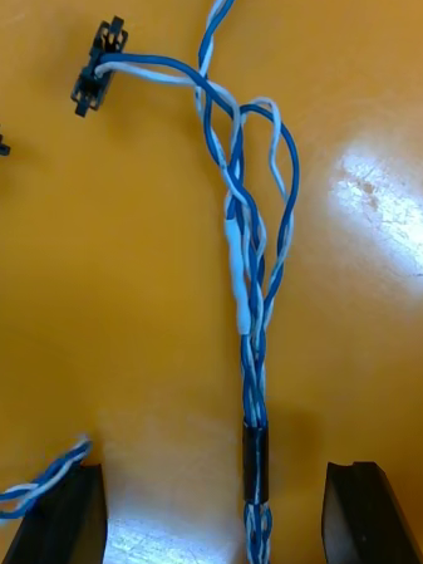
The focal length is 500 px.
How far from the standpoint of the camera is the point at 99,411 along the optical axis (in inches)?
4.08

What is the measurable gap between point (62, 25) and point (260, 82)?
36mm

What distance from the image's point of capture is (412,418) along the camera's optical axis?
11.7cm

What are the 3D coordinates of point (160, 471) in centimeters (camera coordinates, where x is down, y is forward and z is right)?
(4.1, 11.1, -1.1)

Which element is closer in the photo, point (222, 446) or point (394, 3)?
point (394, 3)

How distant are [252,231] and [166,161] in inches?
0.82

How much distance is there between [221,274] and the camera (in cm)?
9.9

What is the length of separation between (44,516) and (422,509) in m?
0.09

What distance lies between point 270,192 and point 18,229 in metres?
0.05

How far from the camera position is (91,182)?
0.09 m

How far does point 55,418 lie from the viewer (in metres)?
0.10

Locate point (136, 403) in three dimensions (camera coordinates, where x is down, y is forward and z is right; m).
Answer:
(0.025, 0.105, -0.015)

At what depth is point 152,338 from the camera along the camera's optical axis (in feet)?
0.33

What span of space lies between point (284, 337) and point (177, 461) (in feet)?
0.12

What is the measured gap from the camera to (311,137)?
0.09m

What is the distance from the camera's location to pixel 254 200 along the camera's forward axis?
0.311 ft

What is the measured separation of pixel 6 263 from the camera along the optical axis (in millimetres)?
91

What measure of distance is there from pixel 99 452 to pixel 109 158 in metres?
0.06

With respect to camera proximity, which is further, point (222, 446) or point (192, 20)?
point (222, 446)

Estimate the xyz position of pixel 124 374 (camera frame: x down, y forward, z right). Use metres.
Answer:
(0.018, 0.102, -0.017)
